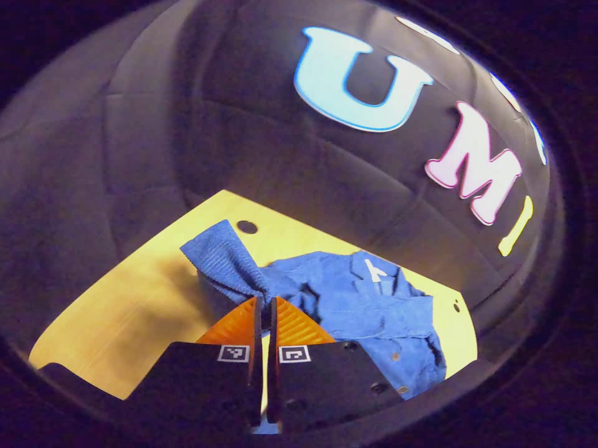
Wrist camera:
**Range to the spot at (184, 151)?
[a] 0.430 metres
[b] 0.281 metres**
a

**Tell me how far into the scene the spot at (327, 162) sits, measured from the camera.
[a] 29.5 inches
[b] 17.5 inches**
b

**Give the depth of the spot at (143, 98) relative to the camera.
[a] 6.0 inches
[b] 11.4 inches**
b

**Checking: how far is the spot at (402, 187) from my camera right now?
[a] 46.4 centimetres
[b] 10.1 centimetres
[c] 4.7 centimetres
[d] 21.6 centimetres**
a

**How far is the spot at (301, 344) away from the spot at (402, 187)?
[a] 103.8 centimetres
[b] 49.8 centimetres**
b

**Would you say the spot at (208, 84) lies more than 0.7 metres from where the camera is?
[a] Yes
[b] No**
b

